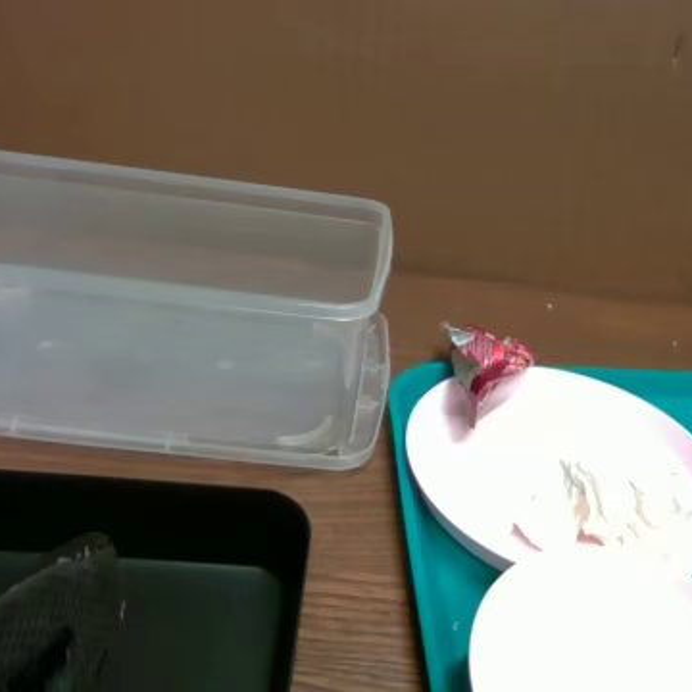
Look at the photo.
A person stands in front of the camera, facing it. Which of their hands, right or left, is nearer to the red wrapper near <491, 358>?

left

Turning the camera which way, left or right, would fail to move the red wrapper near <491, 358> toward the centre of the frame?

left

